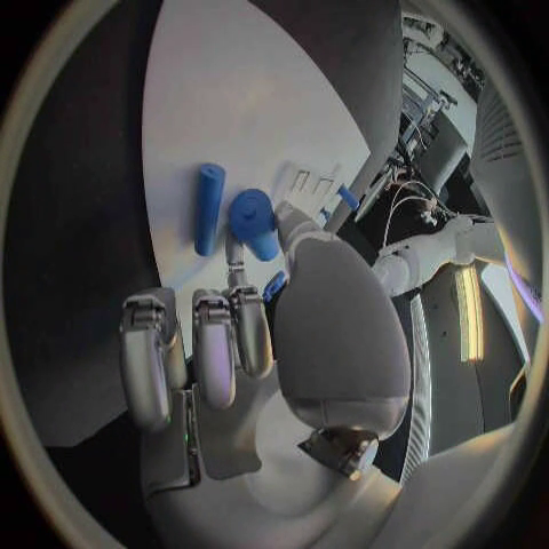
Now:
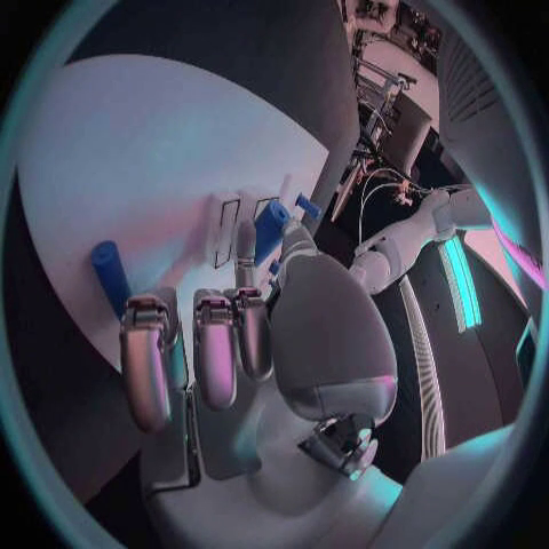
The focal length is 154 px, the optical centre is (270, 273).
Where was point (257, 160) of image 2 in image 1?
[323, 144]
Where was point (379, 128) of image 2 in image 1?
[415, 140]
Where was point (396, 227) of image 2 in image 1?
[419, 239]
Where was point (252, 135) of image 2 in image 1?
[325, 122]
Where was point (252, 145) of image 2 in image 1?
[323, 131]
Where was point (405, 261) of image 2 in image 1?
[424, 273]
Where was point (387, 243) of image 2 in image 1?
[409, 251]
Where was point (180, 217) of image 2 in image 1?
[263, 170]
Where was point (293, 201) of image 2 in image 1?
[337, 189]
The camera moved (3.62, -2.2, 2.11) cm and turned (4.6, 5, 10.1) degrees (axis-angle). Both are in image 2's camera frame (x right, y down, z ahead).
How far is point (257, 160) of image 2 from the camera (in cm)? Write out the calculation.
Same point in image 1: (323, 144)
Lens distortion: too large to triangulate
Depth by eye ≈ 12.7 cm
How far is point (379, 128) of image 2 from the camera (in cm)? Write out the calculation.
Same point in image 1: (415, 140)
Lens distortion: too large to triangulate
Depth by eye ≈ 93.4 cm
